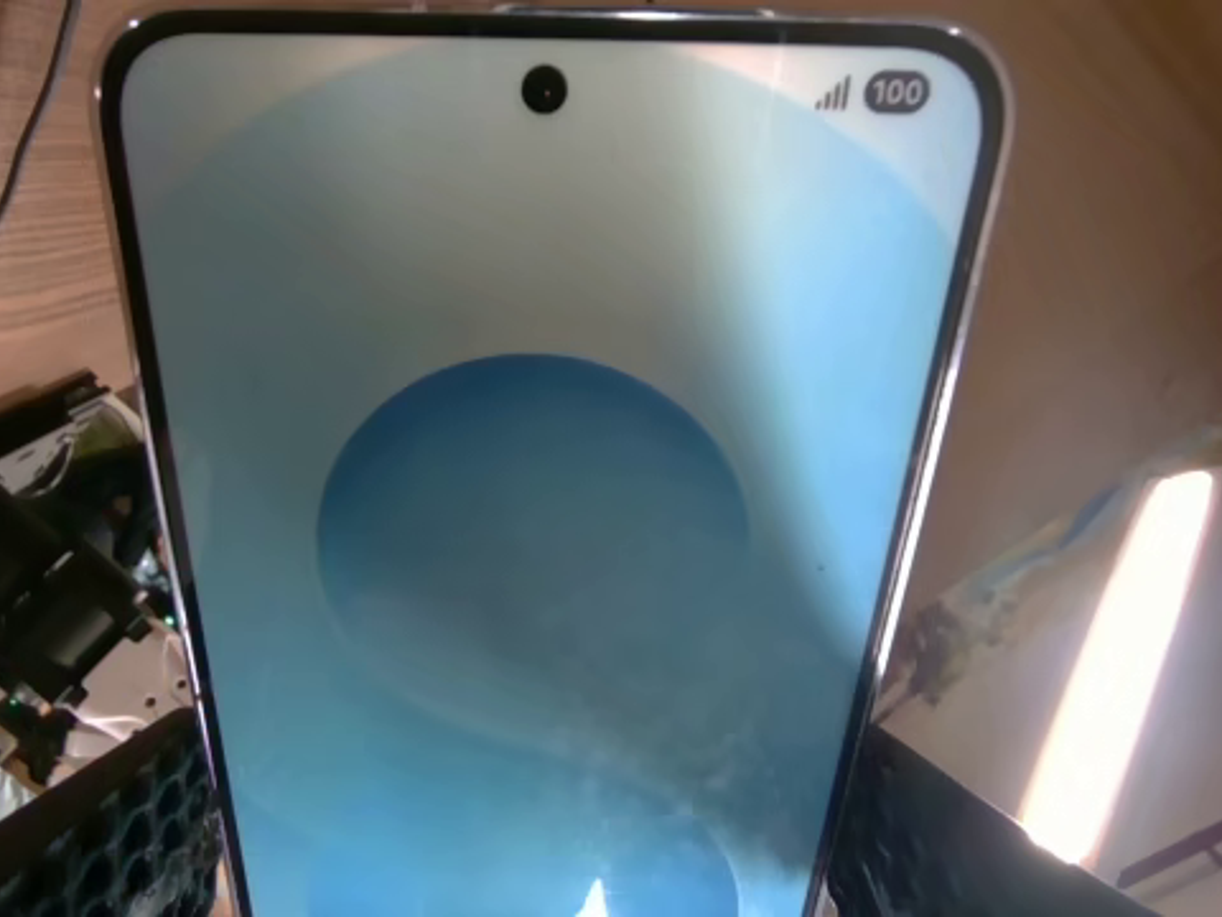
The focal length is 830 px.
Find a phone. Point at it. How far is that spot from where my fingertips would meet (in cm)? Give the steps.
Where the fingertips would meet: pixel (522, 753), depth ≈ 9.5 cm
Phone: pixel (548, 255), depth ≈ 6.7 cm
Ahead = object depth - fingertip depth = 6.7 - 9.5 = -2.8 cm
Right of the fingertips ≈ 0.2 cm
Down from the fingertips ≈ -5.0 cm
Total distance = √(ahead² + right² + down²) = √((-2.8)² + 0.2² + (-5.0)²) = 5.7 cm
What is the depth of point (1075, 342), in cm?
80.4
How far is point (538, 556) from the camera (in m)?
0.078
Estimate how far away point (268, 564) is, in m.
0.078
